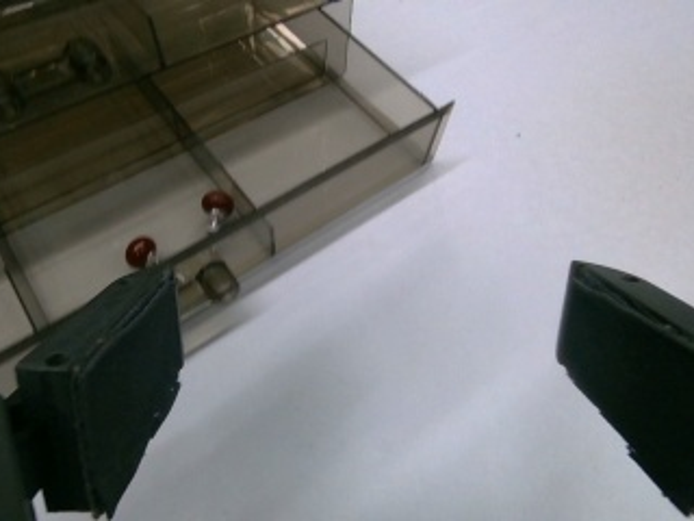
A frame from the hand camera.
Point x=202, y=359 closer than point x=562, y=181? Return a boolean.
True
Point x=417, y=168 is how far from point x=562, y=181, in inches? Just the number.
2.4
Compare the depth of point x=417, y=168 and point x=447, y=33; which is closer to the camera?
point x=417, y=168
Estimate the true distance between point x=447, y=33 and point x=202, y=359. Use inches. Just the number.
7.9
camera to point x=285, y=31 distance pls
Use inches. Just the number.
7.2
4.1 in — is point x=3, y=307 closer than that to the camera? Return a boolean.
False
